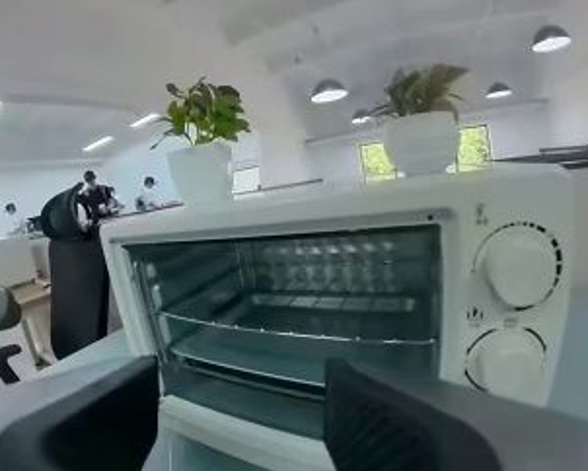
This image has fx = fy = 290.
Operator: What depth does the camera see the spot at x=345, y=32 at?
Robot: approximately 149.7 in
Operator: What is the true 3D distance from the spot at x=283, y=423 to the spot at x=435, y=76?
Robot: approximately 13.5 in
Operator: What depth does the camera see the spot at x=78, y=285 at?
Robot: approximately 28.0 in
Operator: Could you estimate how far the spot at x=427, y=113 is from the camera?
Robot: approximately 7.8 in
